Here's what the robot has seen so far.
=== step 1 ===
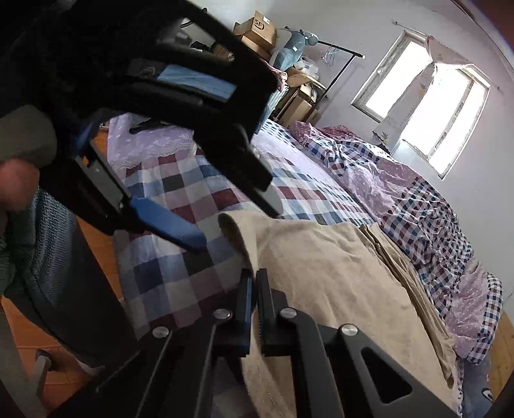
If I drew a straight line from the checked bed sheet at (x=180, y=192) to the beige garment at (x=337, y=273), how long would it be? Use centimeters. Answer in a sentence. The distance from the checked bed sheet at (x=180, y=192) to the beige garment at (x=337, y=273) is 19.0 cm.
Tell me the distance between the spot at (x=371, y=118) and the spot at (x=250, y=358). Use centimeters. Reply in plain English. Straight-line distance, the spot at (x=371, y=118) to the spot at (x=250, y=358): 171.8 cm.
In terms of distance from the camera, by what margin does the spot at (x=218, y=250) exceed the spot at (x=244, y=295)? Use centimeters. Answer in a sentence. From the camera, the spot at (x=218, y=250) is more distant than the spot at (x=244, y=295) by 8.5 cm.
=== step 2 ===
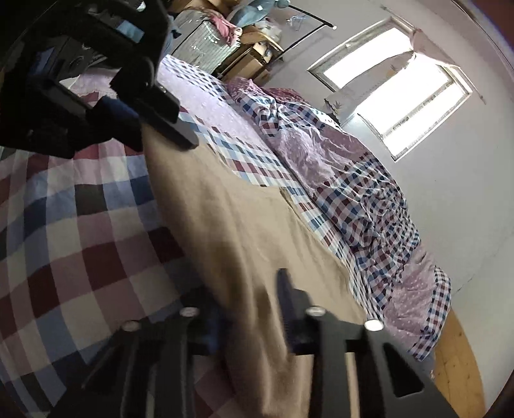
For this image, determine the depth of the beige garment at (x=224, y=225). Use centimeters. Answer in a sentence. As far as I can tell, the beige garment at (x=224, y=225) is 10.6 cm from the camera.
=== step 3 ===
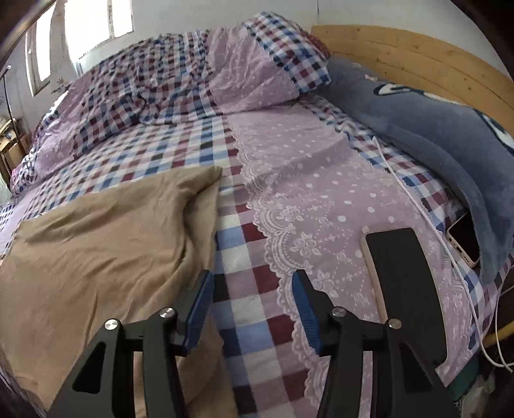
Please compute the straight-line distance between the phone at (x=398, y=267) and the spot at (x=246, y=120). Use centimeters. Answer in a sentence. The distance of the phone at (x=398, y=267) from the spot at (x=246, y=120) is about 42.9 cm.
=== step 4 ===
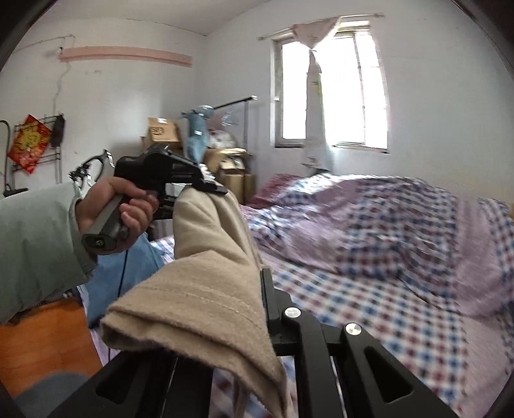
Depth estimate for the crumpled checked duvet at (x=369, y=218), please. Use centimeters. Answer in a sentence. The crumpled checked duvet at (x=369, y=218) has a depth from the camera of 73.7 cm.
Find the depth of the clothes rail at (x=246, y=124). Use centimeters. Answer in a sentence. In camera coordinates, the clothes rail at (x=246, y=124) has a depth of 162.6 cm.
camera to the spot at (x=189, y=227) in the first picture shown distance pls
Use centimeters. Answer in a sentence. The distance between the lens and the spot at (x=189, y=227) in the first picture shown is 12.5 cm.
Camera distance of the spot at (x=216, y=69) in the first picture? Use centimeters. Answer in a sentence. The spot at (x=216, y=69) in the first picture appears at a camera distance of 5.1 cm.
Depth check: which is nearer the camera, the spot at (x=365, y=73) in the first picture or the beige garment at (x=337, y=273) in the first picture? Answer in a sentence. Between the spot at (x=365, y=73) in the first picture and the beige garment at (x=337, y=273) in the first picture, the lens is nearest to the beige garment at (x=337, y=273) in the first picture.
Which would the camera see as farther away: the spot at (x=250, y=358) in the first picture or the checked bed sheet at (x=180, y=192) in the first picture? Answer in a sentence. Seen from the camera, of the spot at (x=250, y=358) in the first picture and the checked bed sheet at (x=180, y=192) in the first picture the further one is the checked bed sheet at (x=180, y=192) in the first picture.
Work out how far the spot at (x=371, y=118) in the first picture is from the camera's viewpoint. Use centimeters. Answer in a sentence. The scene depth at the spot at (x=371, y=118) in the first picture is 121.3 cm.
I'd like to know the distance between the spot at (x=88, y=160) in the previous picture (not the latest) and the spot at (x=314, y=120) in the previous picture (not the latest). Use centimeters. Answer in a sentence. The distance separating the spot at (x=88, y=160) in the previous picture (not the latest) and the spot at (x=314, y=120) in the previous picture (not the latest) is roughly 63.0 cm.
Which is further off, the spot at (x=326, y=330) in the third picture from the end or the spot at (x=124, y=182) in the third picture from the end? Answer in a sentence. Of the spot at (x=326, y=330) in the third picture from the end and the spot at (x=124, y=182) in the third picture from the end, the one with the larger depth is the spot at (x=124, y=182) in the third picture from the end.
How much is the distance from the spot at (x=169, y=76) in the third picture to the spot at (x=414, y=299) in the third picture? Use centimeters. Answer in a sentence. The straight-line distance between the spot at (x=169, y=76) in the third picture and the spot at (x=414, y=299) in the third picture is 85.4 cm.
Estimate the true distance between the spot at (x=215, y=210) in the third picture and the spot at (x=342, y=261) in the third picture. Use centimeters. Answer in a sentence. Measured in 3D, the distance from the spot at (x=215, y=210) in the third picture to the spot at (x=342, y=261) in the third picture is 13.8 cm.
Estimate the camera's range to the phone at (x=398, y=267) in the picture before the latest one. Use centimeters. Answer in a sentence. The scene depth at the phone at (x=398, y=267) in the picture before the latest one is 15.3 cm.
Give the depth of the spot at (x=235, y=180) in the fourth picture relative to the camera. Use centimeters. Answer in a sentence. The depth of the spot at (x=235, y=180) in the fourth picture is 158.5 cm.
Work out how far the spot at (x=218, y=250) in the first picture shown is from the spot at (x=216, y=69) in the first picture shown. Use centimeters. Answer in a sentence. distance from the spot at (x=218, y=250) in the first picture shown to the spot at (x=216, y=69) in the first picture shown is roughly 14.7 cm
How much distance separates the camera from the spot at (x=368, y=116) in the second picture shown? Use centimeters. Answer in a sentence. As far as I can tell, the spot at (x=368, y=116) in the second picture shown is 112.8 cm from the camera.
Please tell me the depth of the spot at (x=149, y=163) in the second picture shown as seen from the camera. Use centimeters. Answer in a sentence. Measured from the camera, the spot at (x=149, y=163) in the second picture shown is 8.7 cm away.
